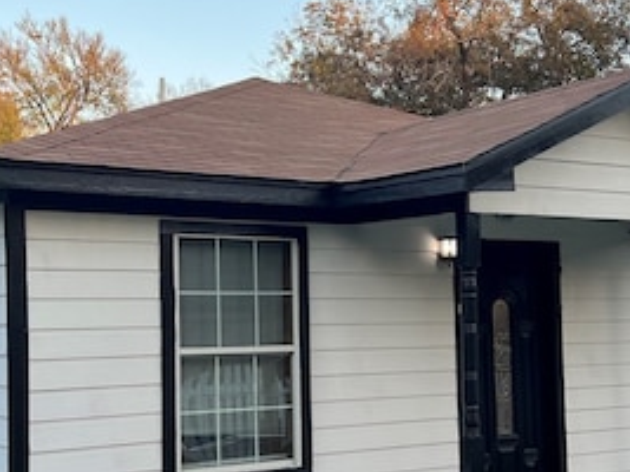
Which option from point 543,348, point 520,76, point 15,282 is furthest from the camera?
point 520,76

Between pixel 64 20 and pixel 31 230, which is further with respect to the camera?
pixel 64 20

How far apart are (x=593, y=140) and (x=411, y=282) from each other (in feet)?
5.03

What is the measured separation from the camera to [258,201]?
615cm

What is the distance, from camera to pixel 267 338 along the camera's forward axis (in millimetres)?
6398

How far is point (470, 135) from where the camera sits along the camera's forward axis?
248 inches

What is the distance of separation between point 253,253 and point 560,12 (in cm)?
1931

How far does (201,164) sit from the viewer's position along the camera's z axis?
6201 mm

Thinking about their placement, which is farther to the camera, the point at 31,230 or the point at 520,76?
the point at 520,76

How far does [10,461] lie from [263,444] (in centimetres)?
160

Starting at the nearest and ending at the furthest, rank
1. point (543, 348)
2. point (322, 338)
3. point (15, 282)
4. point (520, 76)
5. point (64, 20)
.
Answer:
point (15, 282) < point (322, 338) < point (543, 348) < point (520, 76) < point (64, 20)

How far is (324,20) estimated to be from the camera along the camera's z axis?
26378mm

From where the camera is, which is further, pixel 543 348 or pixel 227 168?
pixel 543 348

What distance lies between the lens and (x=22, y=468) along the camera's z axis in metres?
5.44

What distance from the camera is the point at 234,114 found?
318 inches

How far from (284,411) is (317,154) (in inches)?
71.7

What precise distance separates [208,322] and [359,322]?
42.9 inches

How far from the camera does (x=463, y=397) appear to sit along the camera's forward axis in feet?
18.8

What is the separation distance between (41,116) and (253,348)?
2472 cm

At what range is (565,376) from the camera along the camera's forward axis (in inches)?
301

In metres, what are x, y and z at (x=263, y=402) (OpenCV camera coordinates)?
(-0.33, 1.05, 6.37)

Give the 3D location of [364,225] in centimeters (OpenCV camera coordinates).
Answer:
(33, -7, 678)

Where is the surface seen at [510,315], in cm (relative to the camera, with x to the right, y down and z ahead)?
(147, 59, 763)
